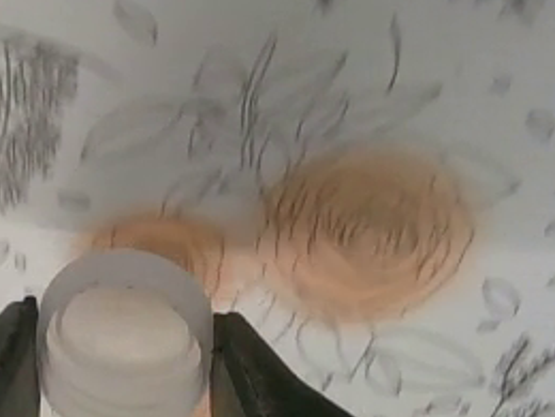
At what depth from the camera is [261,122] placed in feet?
0.50

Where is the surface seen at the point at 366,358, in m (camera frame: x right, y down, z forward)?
(0.018, 0.031, 0.180)

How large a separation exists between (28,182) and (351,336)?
0.239 ft

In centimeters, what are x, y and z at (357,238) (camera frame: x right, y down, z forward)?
(1.5, 0.6, 16.5)

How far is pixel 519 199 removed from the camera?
163 millimetres

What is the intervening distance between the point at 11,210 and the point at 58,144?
1.8cm

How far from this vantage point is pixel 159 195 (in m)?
0.16

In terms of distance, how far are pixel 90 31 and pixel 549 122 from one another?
0.267 ft

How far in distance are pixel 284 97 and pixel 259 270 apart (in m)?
0.04

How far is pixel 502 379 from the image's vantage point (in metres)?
0.18

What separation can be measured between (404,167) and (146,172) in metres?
0.05

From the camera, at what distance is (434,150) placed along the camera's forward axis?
15.7cm

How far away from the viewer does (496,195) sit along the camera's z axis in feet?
0.53

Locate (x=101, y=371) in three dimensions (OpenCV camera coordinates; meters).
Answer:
(-0.033, 0.031, 0.155)

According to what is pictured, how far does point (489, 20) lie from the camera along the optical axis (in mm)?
146

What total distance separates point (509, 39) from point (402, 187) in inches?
1.23

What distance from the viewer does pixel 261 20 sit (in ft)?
0.47

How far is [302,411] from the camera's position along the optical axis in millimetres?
97
